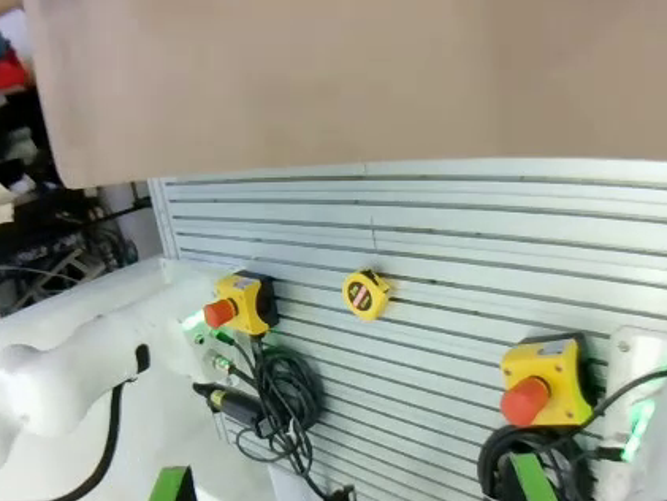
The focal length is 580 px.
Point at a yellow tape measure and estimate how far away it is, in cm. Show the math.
Location: (366, 290)
Edges: (348, 277), (382, 310)
Size in the image = sqrt((382 - 348)^2 + (310 - 277)^2) = 47 px
Actual size ≈ 6.0 cm
Distance = focal length * actual size / size in the image = 580 * 6.0 / 47 = 74.0 cm
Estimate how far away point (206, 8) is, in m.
0.53
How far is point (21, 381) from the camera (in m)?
0.71
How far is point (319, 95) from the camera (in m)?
0.47
